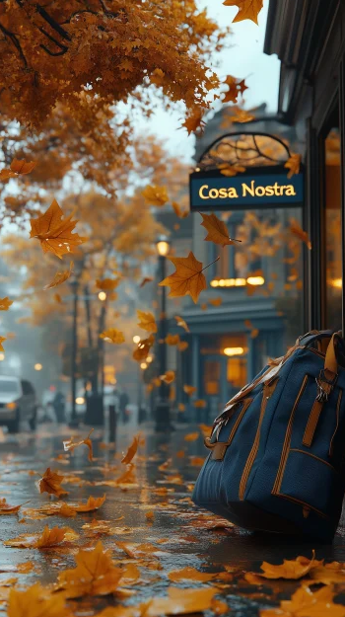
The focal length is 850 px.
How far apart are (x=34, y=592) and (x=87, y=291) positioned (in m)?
31.2

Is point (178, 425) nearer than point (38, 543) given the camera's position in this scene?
No

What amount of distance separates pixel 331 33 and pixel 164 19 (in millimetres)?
1609

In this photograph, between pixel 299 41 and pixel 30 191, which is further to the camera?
pixel 30 191

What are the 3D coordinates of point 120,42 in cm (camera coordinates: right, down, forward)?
(-34, -173, 557)

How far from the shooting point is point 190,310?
34.7 metres

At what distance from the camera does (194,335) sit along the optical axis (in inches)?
1363

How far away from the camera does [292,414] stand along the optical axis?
465 cm

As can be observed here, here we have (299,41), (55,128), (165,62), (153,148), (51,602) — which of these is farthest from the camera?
(153,148)

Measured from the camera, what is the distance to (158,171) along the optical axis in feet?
92.5

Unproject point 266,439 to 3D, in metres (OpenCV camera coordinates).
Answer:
(0.51, 0.71, 4.59)

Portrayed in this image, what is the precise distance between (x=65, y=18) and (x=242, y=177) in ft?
8.43

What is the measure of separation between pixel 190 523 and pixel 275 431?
1.51 metres

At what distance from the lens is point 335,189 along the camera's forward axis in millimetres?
7494

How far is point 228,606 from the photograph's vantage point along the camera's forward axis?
10.8 ft

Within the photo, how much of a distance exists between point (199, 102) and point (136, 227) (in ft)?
88.8

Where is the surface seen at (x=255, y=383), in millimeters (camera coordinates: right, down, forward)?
(496, 446, 5071)

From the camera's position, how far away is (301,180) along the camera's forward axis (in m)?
8.54

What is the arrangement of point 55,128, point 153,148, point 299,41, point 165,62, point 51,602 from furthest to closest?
1. point 153,148
2. point 55,128
3. point 299,41
4. point 165,62
5. point 51,602

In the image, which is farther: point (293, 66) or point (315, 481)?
point (293, 66)

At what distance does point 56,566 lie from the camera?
13.6ft

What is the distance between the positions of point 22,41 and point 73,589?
4333 mm

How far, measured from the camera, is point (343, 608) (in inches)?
123
